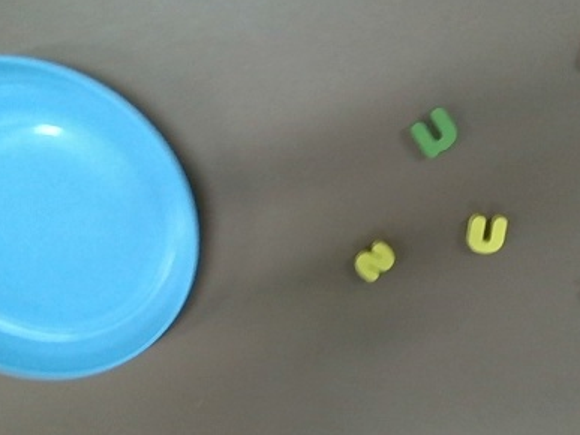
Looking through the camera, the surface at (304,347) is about 39.7 centimetres away.
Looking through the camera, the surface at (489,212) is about 37.4 centimetres away.
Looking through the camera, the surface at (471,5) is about 34.1 centimetres away.
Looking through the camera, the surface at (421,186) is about 36.9 centimetres away.
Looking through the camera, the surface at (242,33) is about 34.4 centimetres away.
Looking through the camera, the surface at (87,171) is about 35.6 centimetres away.
